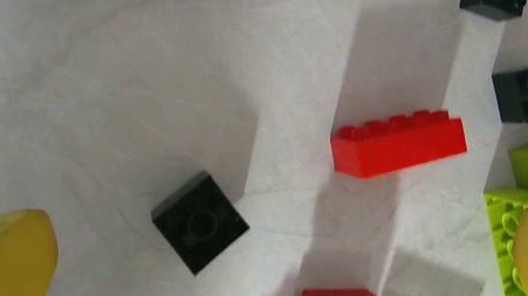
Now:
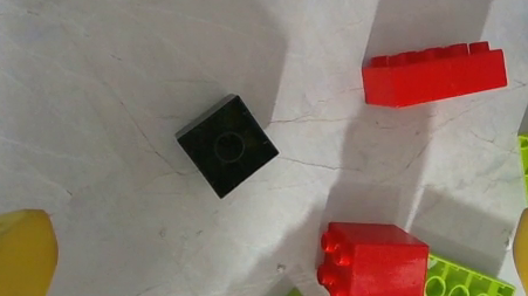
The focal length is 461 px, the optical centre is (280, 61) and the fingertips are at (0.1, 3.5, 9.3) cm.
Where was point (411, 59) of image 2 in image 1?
[375, 130]
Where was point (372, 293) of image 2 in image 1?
out of view
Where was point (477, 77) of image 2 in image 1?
[437, 146]
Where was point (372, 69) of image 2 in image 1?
[339, 140]
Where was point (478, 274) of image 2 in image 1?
out of view
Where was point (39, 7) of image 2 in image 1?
[18, 94]
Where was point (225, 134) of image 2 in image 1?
[198, 213]
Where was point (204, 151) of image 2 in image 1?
[178, 229]
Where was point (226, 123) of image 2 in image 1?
[199, 202]
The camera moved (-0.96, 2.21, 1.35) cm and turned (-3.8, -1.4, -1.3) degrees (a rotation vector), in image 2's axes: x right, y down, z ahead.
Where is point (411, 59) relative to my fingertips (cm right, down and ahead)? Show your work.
In image 1: (375, 130)
Lens distortion: small
With the camera's turn undone = (375, 130) rotated by (3.8, 1.4, 1.3) degrees = (385, 102)
Disparity in y = 102 - 59 = 43 px
Pixels from centre = 102 - 61 = 41 px
Depth = (focal length · move down - pixels from centre · move ahead) / disparity = (461 · 2.21 - 41 · 1.35) / 43 = (1018.81 - 55.35) / 43 = 963.46 / 43 = 22.4 cm
Right of the camera = (x - centre x) · depth / focal length = (411 - 280) · 22.4 / 461 = 6.4 cm
Down from the camera = (y - centre y) · depth / focal length = (59 - 61) · 22.4 / 461 = -0.1 cm
Offset = (right, down, depth) - fingertips = (6.4, -0.1, 22.4) - (0.1, 3.5, 9.3) = (6.3, -3.6, 13.1) cm
If I closed now, would that point be between the fingertips? no
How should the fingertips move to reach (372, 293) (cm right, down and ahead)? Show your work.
In image 1: out of view, so can't triangulate
Depth by eye ≈ 20.5 cm
Right of the camera = (x - centre x) · depth / focal length = (372 - 280) · 20.5 / 461 = 4.1 cm
Down from the camera = (y - centre y) · depth / focal length = (293 - 61) · 20.5 / 461 = 10.3 cm
Offset = (right, down, depth) - fingertips = (4.1, 10.3, 20.5) - (0.1, 3.5, 9.3) = (4.0, 6.8, 11.2) cm
If I closed now, would that point be between the fingertips? no
